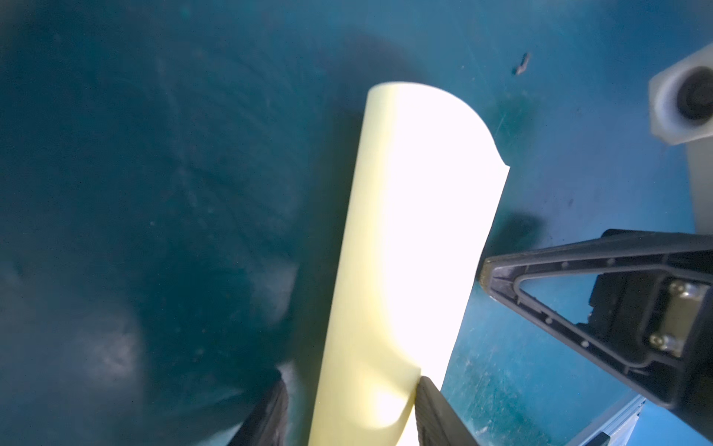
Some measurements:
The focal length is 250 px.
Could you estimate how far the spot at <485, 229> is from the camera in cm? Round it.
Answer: Approximately 13 cm.
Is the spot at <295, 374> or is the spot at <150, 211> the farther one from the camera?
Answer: The spot at <295, 374> is further away.
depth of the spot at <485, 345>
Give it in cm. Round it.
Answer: Its depth is about 16 cm.
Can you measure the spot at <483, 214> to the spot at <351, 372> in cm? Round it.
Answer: It's about 9 cm.
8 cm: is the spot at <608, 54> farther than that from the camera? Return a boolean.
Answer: True
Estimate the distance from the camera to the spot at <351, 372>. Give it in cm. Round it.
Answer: The camera is 8 cm from the spot at <351, 372>.
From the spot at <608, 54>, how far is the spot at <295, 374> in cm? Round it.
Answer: I'd say 23 cm.
